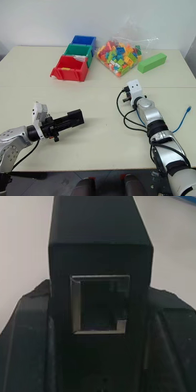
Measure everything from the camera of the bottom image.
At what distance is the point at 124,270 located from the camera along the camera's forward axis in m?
0.075

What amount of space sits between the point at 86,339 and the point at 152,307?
0.050 ft

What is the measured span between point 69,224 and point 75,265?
0.010 meters

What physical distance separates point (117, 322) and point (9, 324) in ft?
0.072

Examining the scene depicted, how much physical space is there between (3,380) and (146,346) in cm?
3.2

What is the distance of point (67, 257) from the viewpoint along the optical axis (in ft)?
0.240

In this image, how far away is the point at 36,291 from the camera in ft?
0.289

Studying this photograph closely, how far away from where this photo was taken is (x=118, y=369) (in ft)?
0.275

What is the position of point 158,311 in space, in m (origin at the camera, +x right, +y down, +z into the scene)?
(0.012, 0.003, 0.079)

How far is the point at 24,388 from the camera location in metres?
0.062

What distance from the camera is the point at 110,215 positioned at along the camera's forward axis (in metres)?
0.084

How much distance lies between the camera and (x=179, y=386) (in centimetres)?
6.6

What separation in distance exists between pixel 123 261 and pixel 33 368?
0.027m

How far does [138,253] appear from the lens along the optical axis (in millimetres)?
74

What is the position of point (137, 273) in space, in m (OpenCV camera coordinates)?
(0.008, -0.004, 0.075)

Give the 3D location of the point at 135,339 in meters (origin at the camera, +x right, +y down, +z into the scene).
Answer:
(0.008, 0.009, 0.081)

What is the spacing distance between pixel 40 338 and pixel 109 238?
0.023 metres

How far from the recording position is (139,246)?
0.073 m
